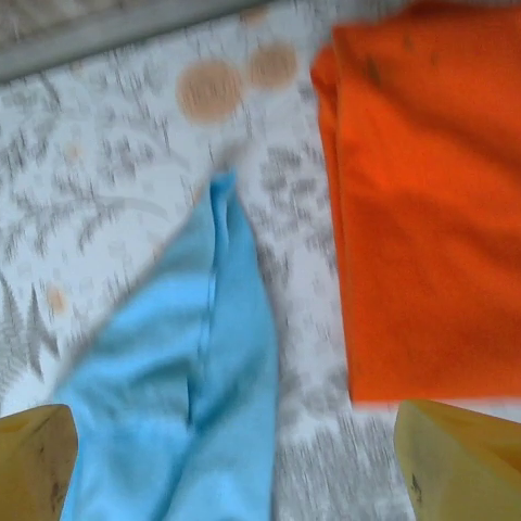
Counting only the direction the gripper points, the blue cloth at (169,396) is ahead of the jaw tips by one hundred thirty-one millimetres.
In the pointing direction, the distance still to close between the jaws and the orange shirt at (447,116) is one hundred fifty millimetres.
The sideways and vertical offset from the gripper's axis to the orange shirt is one hundred eight millimetres right and forty-eight millimetres up.
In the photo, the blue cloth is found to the left of the gripper.
